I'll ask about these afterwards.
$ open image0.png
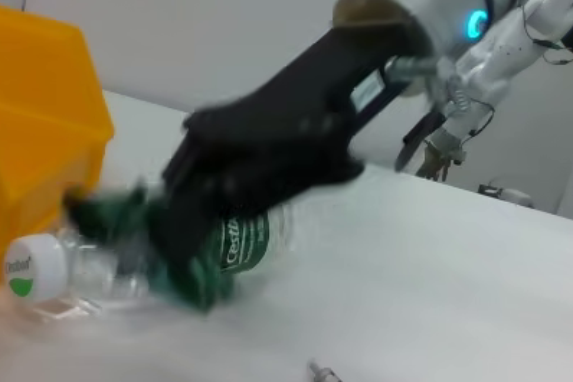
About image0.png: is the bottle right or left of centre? left
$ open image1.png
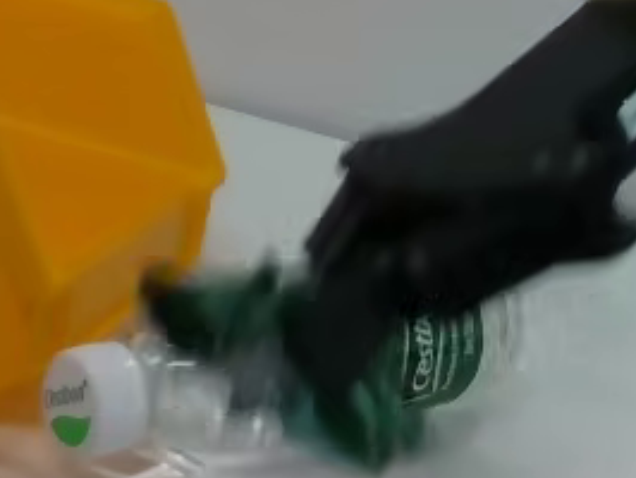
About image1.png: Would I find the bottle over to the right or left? left
